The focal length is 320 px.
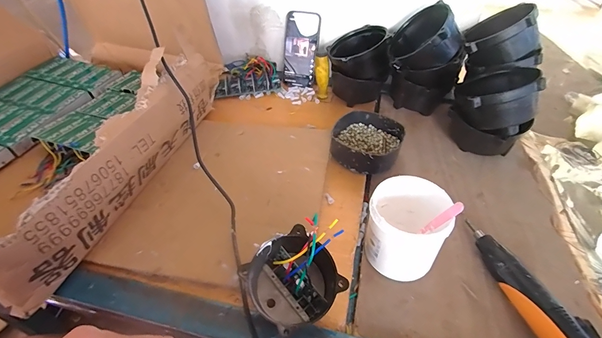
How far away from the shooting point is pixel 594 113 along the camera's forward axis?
1.386 m

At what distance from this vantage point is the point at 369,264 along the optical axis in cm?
43.6

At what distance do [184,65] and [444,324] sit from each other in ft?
1.804

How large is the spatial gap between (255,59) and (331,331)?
0.640 metres

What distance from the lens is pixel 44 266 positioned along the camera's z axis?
0.365 m

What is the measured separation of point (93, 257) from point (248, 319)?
0.237m

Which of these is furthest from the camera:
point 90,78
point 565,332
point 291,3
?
point 291,3

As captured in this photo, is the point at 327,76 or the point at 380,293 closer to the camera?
the point at 380,293

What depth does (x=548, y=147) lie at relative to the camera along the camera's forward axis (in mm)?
1347

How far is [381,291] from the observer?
0.410 metres

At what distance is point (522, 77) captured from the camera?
1.848 feet

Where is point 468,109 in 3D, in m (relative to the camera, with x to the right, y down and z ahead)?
(0.279, -0.099, 0.524)

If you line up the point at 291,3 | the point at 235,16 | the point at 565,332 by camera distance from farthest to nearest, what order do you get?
the point at 291,3 → the point at 235,16 → the point at 565,332

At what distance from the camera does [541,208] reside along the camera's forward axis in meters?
0.501

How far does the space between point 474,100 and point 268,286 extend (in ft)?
1.403

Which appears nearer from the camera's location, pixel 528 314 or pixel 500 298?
pixel 528 314

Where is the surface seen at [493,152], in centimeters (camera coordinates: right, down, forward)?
(34.8, -2.9, 57.1)

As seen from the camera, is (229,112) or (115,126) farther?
(229,112)

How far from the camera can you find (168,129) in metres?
0.518

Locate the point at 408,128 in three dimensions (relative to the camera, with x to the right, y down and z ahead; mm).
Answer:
(227, -85, 663)

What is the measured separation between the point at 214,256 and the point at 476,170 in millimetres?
467

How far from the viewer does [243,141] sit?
60.2 cm
